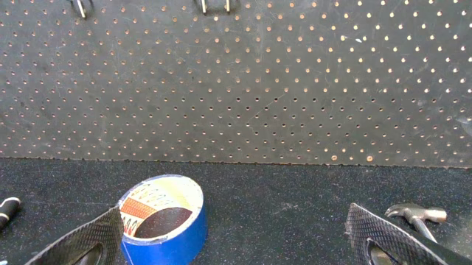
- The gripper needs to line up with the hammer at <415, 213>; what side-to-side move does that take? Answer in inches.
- 7.7 inches to the right
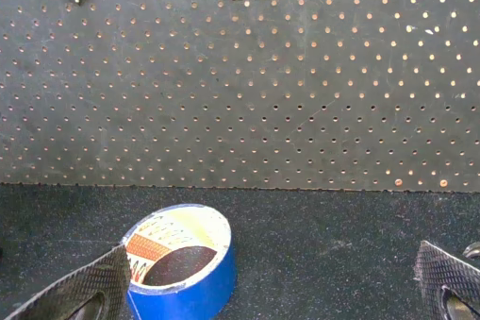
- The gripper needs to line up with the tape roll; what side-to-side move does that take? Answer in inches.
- 3.7 inches to the left
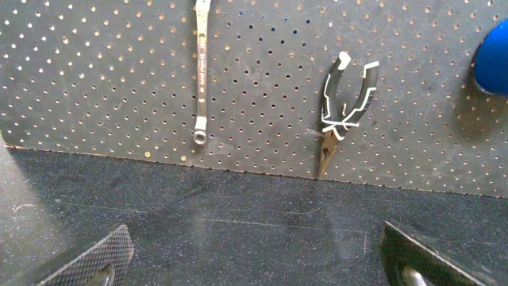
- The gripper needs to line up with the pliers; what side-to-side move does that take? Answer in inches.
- 3.7 inches to the right
